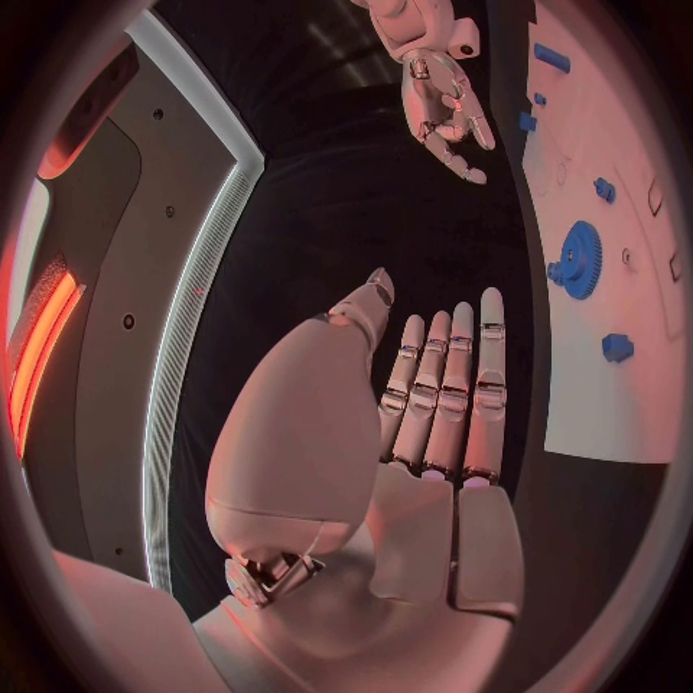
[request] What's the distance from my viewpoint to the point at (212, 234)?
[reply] 117.6 centimetres.
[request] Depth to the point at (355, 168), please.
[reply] 95.2 centimetres.
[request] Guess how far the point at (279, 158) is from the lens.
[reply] 144.3 centimetres.
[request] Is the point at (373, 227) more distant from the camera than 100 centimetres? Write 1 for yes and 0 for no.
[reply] 0
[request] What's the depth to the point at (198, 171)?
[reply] 96.5 centimetres.
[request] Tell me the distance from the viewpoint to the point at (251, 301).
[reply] 98.1 centimetres.
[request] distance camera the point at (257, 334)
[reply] 89.4 centimetres.
